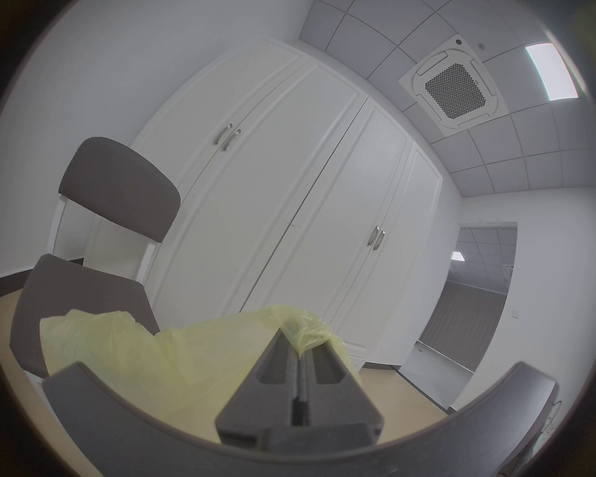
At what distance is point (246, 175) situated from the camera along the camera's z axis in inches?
22.58

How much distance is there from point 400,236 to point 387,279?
0.803ft

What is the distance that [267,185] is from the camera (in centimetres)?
59.7

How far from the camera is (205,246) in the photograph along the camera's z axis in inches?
21.63

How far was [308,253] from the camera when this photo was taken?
2.143 ft

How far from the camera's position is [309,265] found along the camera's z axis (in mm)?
657

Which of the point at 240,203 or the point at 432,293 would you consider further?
the point at 432,293

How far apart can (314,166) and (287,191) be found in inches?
6.42

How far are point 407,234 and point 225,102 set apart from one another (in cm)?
112.0

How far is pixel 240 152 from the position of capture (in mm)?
561

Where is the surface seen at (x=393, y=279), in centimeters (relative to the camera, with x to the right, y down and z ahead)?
(52.4, 21.7, 78.9)

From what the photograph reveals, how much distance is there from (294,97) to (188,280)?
0.913 meters

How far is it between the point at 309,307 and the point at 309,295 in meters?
0.054

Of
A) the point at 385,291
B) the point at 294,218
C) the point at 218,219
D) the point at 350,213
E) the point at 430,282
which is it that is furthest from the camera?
the point at 430,282

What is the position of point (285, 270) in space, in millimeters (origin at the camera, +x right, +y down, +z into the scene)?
(-51, 122, 631)

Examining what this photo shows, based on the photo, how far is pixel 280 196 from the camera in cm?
61.2

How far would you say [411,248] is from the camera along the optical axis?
815 millimetres

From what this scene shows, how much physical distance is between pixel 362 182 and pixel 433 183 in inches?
25.45

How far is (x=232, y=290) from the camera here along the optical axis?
582mm

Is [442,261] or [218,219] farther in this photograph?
[442,261]

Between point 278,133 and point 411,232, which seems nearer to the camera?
point 278,133

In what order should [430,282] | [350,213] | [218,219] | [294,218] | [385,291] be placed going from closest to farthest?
[218,219] < [294,218] < [350,213] < [385,291] < [430,282]

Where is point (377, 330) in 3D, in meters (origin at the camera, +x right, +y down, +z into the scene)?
(0.455, 0.521, 0.786)
